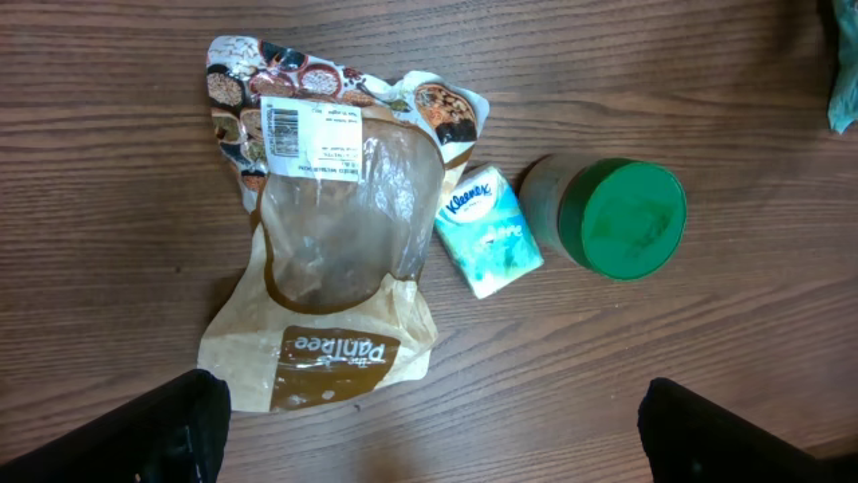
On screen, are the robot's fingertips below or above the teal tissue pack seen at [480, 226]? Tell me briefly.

In the photo, the robot's fingertips are below the teal tissue pack seen at [480, 226].

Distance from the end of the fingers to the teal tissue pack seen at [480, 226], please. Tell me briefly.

18.8cm.

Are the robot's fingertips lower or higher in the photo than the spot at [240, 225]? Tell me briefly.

In the photo, the robot's fingertips appear lower than the spot at [240, 225].

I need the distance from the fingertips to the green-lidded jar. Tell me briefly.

About 17.2cm from the green-lidded jar.

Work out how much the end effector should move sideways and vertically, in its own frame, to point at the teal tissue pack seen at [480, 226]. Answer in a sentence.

Go 3.1cm right and 4.0cm down.

